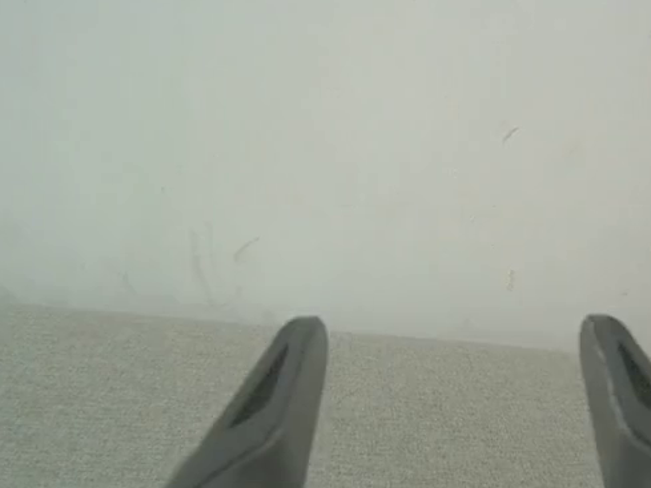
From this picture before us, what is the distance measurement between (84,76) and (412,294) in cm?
30.0

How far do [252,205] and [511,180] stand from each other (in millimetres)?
209

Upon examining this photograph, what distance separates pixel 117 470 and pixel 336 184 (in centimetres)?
28.5

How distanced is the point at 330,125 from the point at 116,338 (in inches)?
8.40

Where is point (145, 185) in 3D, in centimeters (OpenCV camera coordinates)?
(-13.6, -4.6, 55.4)

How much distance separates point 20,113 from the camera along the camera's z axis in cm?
53.8

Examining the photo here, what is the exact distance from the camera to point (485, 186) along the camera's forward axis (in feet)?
1.712

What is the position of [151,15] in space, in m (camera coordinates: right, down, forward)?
(-0.119, -0.160, 0.493)

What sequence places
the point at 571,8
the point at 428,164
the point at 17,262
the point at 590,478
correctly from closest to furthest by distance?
the point at 590,478 → the point at 571,8 → the point at 428,164 → the point at 17,262

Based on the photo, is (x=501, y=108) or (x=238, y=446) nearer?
(x=238, y=446)

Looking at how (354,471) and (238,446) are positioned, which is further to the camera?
(354,471)

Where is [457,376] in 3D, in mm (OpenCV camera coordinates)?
(76, 78, 377)

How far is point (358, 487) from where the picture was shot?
29.6 centimetres

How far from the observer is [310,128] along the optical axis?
51.7cm

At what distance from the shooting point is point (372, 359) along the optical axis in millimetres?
395

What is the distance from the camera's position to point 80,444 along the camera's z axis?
1.071 feet

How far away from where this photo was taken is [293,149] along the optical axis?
52.7cm

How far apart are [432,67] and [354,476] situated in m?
0.306

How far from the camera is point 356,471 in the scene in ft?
1.005

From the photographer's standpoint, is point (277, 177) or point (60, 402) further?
point (277, 177)

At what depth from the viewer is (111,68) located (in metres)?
0.515

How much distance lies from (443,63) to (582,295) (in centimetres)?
24.2

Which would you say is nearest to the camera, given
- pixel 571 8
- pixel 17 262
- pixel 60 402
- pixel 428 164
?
pixel 60 402
